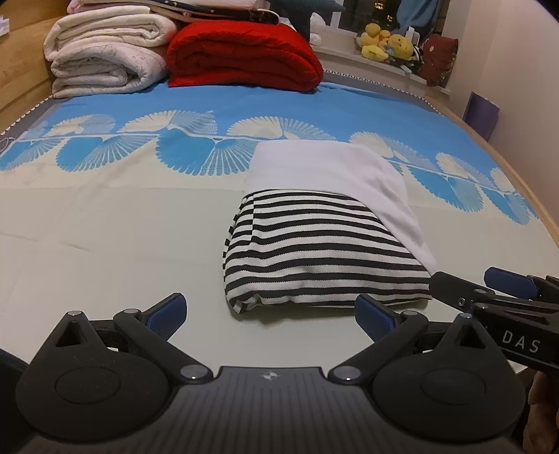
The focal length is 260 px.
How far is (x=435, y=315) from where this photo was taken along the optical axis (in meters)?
0.29

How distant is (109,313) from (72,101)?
0.98m

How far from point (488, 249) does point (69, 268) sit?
0.76m

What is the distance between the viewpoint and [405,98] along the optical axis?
3.755ft

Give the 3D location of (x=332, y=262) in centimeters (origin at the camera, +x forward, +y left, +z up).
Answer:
(26.8, -6.2, -2.9)

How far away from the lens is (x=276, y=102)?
763 millimetres

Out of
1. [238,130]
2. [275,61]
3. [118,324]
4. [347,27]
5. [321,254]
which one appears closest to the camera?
[118,324]

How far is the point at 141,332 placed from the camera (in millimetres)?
76

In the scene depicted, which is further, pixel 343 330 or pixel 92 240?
pixel 92 240

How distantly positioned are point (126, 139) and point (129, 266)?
1.239 ft

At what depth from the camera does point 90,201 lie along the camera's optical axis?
1.201 ft

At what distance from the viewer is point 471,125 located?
3.590ft

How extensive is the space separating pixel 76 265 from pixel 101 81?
0.86m

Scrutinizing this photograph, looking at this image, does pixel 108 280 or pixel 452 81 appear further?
pixel 452 81

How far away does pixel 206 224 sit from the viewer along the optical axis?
36.3 cm

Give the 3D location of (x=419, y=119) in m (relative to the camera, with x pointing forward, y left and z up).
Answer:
(0.929, -0.643, 0.506)

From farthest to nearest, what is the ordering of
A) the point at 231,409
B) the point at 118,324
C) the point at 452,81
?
the point at 452,81 > the point at 118,324 > the point at 231,409

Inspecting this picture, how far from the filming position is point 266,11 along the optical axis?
710 mm

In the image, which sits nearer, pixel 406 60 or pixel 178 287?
pixel 178 287

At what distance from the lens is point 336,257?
270mm

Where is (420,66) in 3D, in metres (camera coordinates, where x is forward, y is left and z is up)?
(1.211, -0.948, 1.086)

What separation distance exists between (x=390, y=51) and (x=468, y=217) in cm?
129.2

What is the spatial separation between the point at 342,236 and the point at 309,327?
0.350ft
